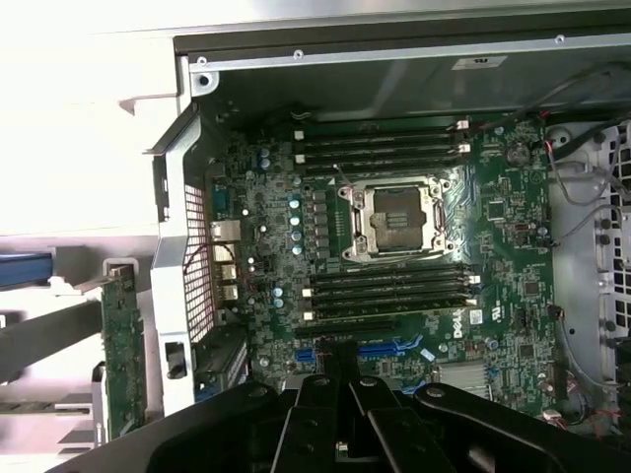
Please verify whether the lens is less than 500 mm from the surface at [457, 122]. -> yes
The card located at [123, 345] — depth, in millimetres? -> 310 mm
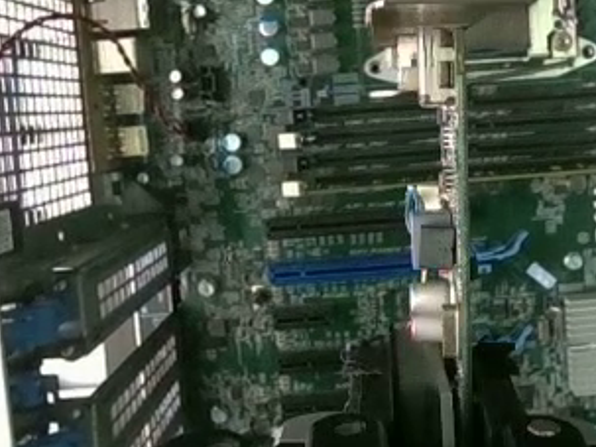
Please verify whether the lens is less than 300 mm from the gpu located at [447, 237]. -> yes
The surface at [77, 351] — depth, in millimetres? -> 251 mm
